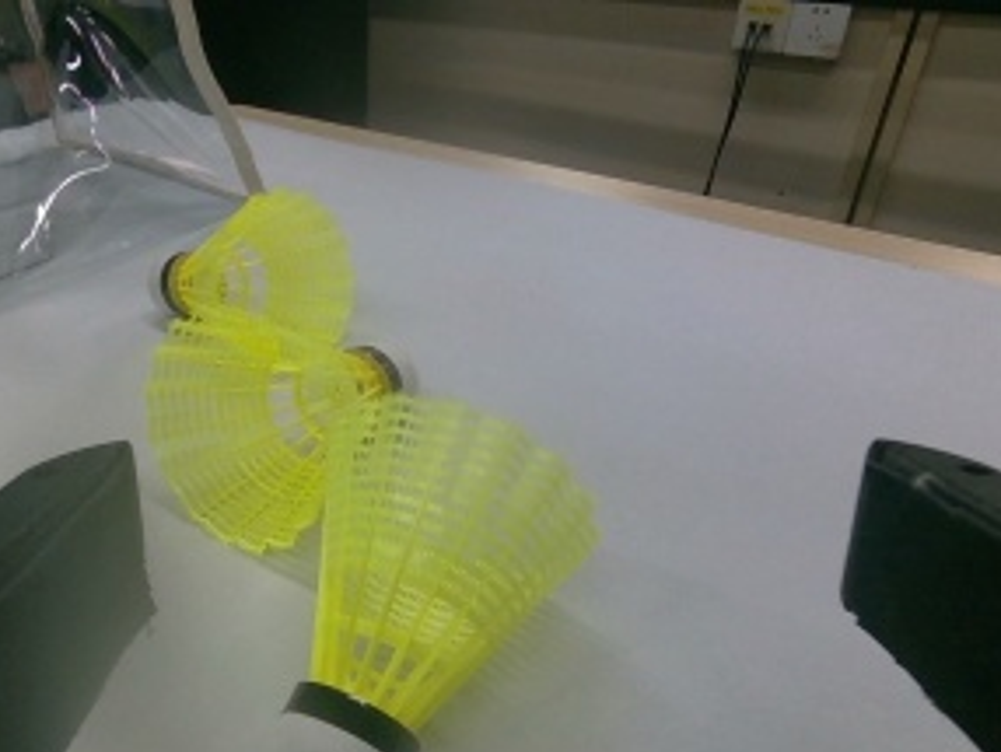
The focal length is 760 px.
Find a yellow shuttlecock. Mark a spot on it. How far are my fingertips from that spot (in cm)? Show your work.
Where the fingertips would meet: at (485, 477), depth ~ 11.2 cm
Yellow shuttlecock: at (271, 271), depth ~ 29.1 cm
Ahead = object depth - fingertip depth = 29.1 - 11.2 = 17.9 cm
Right of the fingertips ~ -6.7 cm
Down from the fingertips ~ -6.6 cm
Straight-line distance = sqrt(ahead**2 + right**2 + down**2) = sqrt(17.9**2 + (-6.7)**2 + (-6.6)**2) = 20.2 cm
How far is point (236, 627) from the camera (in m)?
0.182
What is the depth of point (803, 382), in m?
0.271
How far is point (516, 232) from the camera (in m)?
0.388
